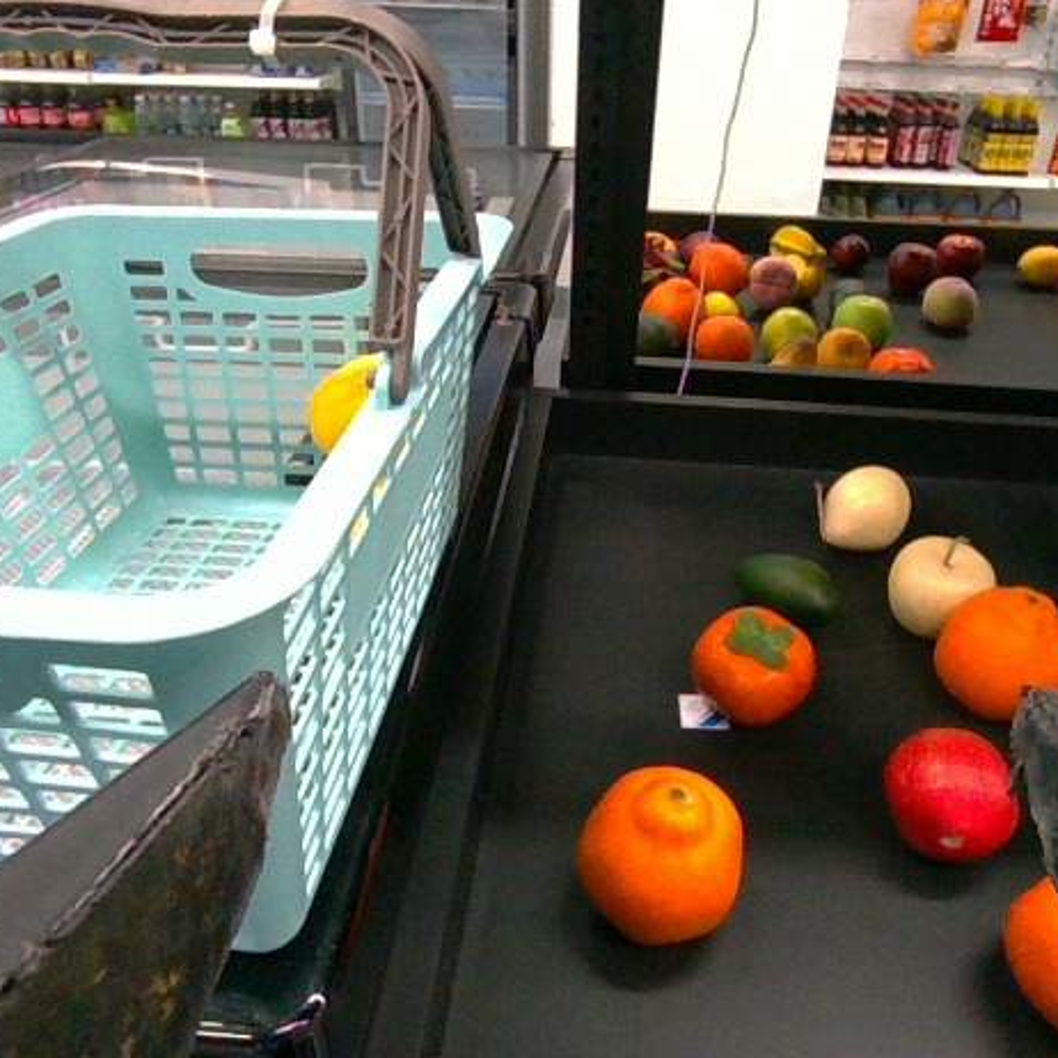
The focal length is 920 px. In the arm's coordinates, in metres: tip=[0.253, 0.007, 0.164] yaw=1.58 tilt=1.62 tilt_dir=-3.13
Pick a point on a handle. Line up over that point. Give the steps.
Handle: pixel (282, 28)
Where the gripper would land: below the picture
Gap right in the picture ≈ -0.105 m
Gap up in the picture ≈ 0.257 m
Picture right, in the arm's axes = (cos(yaw), sin(yaw)) = (cos(1.58), sin(1.58)) = (-0.009, 1.000)
Picture up, in the arm's axes = (-sin(yaw), cos(yaw)) = (-1.000, -0.009)
Move = gap right × picture right + gap up × picture up = -0.105 × (-0.009, 1.000) + 0.257 × (-1.000, -0.009) = (-0.256, -0.107) m
Target = tip + move = (0.253, 0.007) + (-0.256, -0.107) = (-0.003, -0.100) m
Distance to move = √((-0.256)² + (-0.107)²) = 0.277 m
Lined up before moving (within 0.02 m)? 0.277 ≥ 0.02, so no
